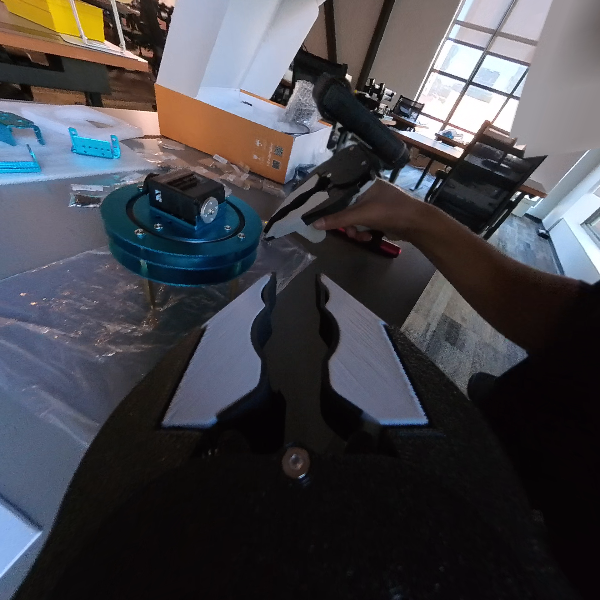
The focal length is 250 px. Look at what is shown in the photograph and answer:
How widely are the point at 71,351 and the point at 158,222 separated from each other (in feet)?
0.36

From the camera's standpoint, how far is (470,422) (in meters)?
0.06

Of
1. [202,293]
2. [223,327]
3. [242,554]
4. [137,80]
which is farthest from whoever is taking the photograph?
[137,80]

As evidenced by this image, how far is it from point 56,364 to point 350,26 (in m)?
7.38

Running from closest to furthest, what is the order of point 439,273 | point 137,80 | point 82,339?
point 82,339, point 439,273, point 137,80

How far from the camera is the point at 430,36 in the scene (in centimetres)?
451.8

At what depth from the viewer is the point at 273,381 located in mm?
206

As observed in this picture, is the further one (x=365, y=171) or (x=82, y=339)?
(x=365, y=171)

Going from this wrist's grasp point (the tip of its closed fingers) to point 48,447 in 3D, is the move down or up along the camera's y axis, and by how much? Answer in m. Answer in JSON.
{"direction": "down", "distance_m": 0.096}

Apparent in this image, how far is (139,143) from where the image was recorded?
459 millimetres

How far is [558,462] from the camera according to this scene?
190mm

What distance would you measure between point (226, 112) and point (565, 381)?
0.60 meters

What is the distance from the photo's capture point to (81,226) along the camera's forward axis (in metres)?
0.27

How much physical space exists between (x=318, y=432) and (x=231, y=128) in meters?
0.53

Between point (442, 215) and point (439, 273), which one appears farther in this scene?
point (439, 273)

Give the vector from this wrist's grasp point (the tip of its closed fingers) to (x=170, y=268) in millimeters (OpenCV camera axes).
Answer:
(-93, -8, 29)

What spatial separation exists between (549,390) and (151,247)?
0.34 metres

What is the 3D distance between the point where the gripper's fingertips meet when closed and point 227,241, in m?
0.08

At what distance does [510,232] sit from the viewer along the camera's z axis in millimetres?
3778

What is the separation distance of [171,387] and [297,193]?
1.010ft

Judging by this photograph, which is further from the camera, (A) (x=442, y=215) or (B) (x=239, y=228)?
(A) (x=442, y=215)

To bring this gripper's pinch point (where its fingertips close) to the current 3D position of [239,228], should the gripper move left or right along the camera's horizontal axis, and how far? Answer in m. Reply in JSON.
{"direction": "left", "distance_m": 0.052}

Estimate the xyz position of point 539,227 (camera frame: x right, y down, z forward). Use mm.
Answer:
(4297, -1311, 4522)

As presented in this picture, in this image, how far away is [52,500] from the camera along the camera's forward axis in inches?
4.99

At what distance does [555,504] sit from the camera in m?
0.18

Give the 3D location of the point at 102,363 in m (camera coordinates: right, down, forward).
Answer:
(-0.139, 0.045, 0.178)

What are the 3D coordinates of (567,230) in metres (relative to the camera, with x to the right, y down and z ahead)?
(3.795, -0.985, 3.565)
